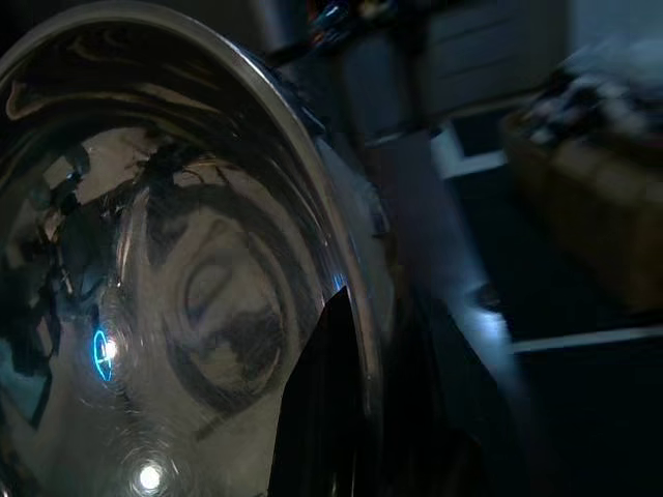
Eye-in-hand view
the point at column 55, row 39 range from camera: 94 mm
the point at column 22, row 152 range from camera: 134 mm
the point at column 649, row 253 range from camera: 894 mm
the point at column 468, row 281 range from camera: 352 mm
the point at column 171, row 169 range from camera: 131 mm
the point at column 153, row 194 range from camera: 136 mm
